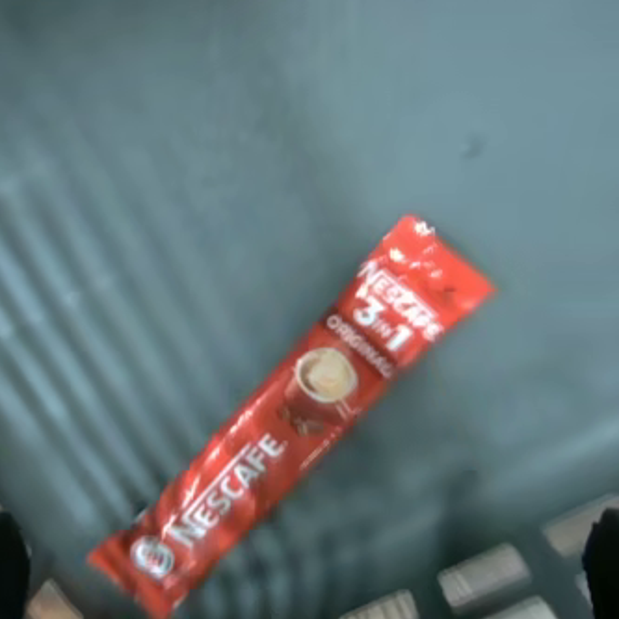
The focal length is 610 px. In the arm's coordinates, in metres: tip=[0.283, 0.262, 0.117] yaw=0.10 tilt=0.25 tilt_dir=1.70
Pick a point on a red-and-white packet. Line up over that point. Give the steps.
Red-and-white packet: at (417, 289)
Where the gripper would land: (309, 378)
Gap right in the picture ≈ 0.032 m
Gap up in the picture ≈ 0.028 m
Picture right, in the arm's axes = (cos(yaw), sin(yaw)) = (cos(0.10), sin(0.10)) = (0.995, 0.100)
Picture up, in the arm's axes = (-sin(yaw), cos(yaw)) = (-0.100, 0.995)
Move = gap right × picture right + gap up × picture up = 0.032 × (0.995, 0.100) + 0.028 × (-0.100, 0.995) = (0.029, 0.031) m
Goal = tip + move = (0.283, 0.262) + (0.029, 0.031) = (0.312, 0.293) m
Length of the move = √(0.029² + 0.031²) = 0.042 m
Already lined up (within 0.02 m)? 0.042 ≥ 0.02, so no
